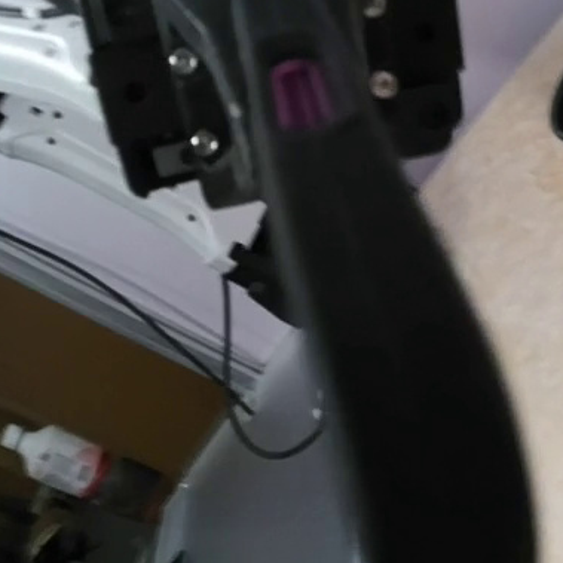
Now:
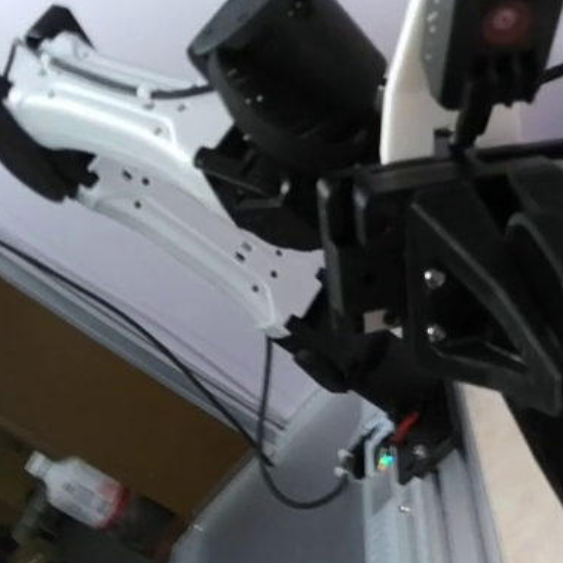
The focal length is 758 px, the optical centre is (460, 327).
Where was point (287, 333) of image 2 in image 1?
[234, 264]
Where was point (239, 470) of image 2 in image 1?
[220, 422]
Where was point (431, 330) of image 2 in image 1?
moved
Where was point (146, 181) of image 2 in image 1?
[58, 115]
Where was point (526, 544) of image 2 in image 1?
hidden
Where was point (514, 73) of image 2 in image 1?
moved
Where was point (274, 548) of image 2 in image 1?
[256, 502]
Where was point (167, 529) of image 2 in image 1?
[154, 490]
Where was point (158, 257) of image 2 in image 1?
[107, 202]
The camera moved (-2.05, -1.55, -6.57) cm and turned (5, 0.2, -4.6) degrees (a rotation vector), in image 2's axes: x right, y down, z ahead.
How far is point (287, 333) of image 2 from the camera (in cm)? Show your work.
In image 1: (234, 264)
Lens distortion: too large to triangulate
Depth by eye ≈ 58.2 cm
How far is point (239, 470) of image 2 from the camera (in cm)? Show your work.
In image 1: (220, 422)
Lens distortion: too large to triangulate
Depth by eye ≈ 97.0 cm
